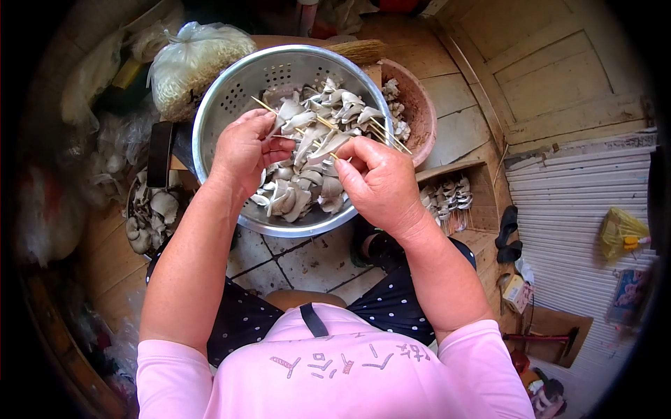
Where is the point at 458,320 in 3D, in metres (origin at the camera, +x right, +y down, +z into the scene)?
(0.164, 0.163, 0.226)

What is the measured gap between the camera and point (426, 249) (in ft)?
0.731

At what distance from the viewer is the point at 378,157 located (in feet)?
0.697

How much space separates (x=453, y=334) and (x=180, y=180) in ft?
2.446

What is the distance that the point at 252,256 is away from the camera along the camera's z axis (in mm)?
671

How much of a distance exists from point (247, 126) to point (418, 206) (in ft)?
0.693

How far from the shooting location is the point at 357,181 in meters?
0.228

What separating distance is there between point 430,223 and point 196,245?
256 mm

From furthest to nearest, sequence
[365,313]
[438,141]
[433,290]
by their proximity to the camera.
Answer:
[438,141], [365,313], [433,290]

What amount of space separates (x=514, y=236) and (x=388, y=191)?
1310 mm

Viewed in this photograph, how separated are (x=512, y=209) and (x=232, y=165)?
1318 mm

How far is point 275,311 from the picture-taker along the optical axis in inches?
15.03

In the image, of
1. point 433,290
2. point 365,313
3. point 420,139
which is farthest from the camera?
point 420,139

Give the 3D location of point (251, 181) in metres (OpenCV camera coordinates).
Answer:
(-0.102, -0.023, 0.240)

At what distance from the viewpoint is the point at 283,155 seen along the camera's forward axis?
11.38 inches

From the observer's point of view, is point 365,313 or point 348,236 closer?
point 365,313

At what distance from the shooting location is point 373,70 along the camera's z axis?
501 millimetres

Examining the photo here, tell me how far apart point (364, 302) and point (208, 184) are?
0.359m

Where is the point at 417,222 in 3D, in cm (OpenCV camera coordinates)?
(8.6, 2.3, 22.2)

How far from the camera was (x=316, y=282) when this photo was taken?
0.720 meters

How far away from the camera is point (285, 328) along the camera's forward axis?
30.7 cm

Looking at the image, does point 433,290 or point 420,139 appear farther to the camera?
point 420,139
